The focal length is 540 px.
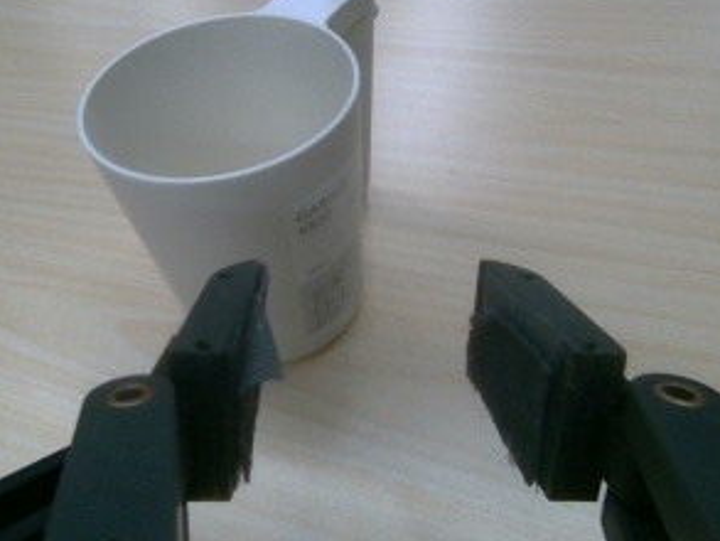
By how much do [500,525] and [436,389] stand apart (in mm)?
46

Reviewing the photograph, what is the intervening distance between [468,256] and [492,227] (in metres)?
0.02

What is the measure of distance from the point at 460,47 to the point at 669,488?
30.8cm

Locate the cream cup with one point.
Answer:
(232, 165)

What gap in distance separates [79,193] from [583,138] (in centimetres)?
25.3

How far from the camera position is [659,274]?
0.714 feet

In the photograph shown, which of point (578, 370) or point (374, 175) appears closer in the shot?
point (578, 370)

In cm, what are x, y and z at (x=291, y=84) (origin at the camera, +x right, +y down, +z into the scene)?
(-2.2, -5.9, 16.9)

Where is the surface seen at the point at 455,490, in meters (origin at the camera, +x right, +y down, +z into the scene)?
(0.030, 0.069, 0.170)

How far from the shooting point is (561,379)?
0.07 metres

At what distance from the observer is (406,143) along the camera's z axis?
272 millimetres

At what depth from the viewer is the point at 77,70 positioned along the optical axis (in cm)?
33.3

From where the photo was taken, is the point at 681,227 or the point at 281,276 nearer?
the point at 281,276

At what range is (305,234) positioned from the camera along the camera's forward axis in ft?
0.48

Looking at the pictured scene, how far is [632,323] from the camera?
0.20 m

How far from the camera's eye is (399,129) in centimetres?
28.0

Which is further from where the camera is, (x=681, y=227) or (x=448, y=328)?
(x=681, y=227)

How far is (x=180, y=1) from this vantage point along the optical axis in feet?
1.26
